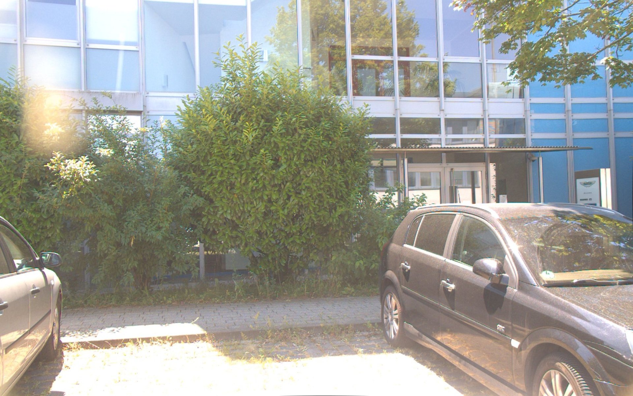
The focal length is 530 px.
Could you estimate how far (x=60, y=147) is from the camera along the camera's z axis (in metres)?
7.97

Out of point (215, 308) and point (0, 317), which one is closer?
point (0, 317)

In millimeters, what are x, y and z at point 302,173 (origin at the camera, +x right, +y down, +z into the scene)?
(-304, -312, 8325)

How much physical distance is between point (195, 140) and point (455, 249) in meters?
5.05

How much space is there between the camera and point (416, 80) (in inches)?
717

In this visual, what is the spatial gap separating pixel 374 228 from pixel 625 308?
19.1 feet

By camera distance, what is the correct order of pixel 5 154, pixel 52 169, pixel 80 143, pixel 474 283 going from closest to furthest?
pixel 474 283 → pixel 52 169 → pixel 5 154 → pixel 80 143

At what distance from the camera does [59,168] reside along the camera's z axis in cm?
713

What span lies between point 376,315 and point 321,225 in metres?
2.20

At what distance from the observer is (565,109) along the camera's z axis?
558 inches

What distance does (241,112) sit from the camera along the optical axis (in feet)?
27.9

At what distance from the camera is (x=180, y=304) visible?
7.74 m

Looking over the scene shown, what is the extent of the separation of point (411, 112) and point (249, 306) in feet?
24.5

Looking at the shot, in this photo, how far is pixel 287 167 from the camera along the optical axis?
26.5 feet

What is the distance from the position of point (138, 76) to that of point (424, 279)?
30.0 ft

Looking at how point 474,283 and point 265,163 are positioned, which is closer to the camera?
point 474,283

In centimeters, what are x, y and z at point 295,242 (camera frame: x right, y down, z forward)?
(-41, 72, 853)

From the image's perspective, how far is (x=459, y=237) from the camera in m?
4.59

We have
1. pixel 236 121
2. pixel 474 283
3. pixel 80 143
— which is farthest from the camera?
pixel 236 121

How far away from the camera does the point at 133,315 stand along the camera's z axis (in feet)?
23.5

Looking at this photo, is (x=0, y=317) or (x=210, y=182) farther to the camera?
(x=210, y=182)

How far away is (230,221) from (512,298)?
616 cm

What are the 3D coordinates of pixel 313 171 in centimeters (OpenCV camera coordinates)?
(-13, -34, 834)
